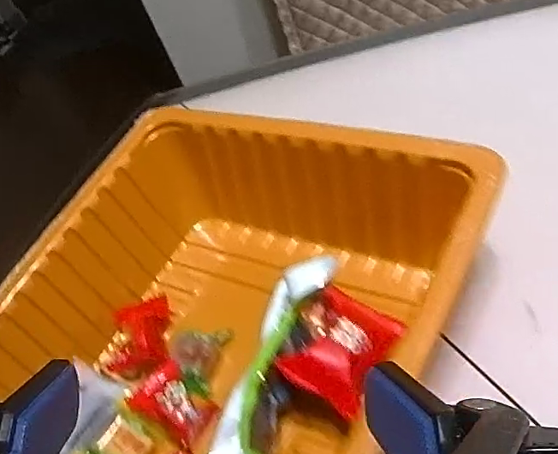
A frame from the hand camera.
Input: depth check: pixel [133, 378] vs the white-and-green wrapper located at [263, 381], which is farther
Output: pixel [133, 378]
Input: What's the distance from my viewpoint to pixel [227, 59]?
Output: roughly 143.0 cm
Input: depth from camera for the orange plastic tray located at [472, 176]
Output: roughly 27.4 cm
Input: does pixel [75, 337] sit further than 19 cm away from the lens
Yes or no?
Output: yes
Input: What's the camera's distance to pixel [85, 194]?
Output: roughly 34.5 cm
Input: Say the depth of pixel [443, 300].
Output: roughly 23.4 cm
